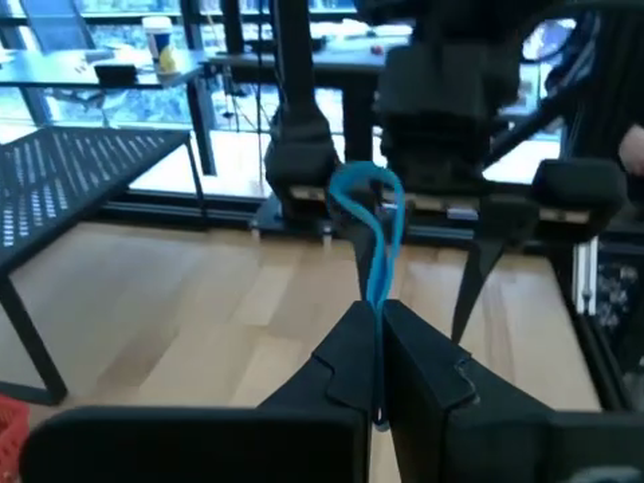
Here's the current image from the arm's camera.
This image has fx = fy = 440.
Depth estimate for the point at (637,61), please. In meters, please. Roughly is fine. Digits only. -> 0.44
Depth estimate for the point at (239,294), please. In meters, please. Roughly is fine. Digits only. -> 0.54
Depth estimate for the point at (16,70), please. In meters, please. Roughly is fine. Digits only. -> 2.14
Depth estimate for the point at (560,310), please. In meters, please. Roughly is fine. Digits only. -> 0.49
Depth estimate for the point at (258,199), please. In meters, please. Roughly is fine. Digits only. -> 0.70
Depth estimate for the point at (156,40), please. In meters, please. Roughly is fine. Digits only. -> 1.83
